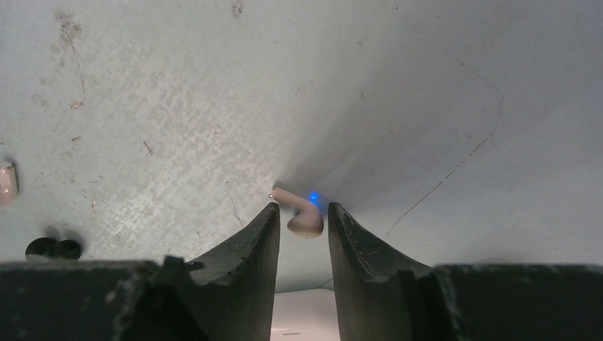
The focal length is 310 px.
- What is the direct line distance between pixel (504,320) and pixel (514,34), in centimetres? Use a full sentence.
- The straight-line distance between pixel (504,320) and pixel (514,34) is 11.1 cm.
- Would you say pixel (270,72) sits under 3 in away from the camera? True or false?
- false
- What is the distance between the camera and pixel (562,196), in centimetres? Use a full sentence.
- Pixel (562,196) is at a depth of 13.4 cm.
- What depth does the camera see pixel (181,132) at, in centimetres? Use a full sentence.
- From the lens, pixel (181,132) is about 13.9 cm away.
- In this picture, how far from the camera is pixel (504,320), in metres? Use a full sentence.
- The camera is separated from pixel (504,320) by 0.031 m.
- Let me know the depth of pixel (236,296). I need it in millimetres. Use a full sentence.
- The estimated depth of pixel (236,296) from the camera is 63 mm.
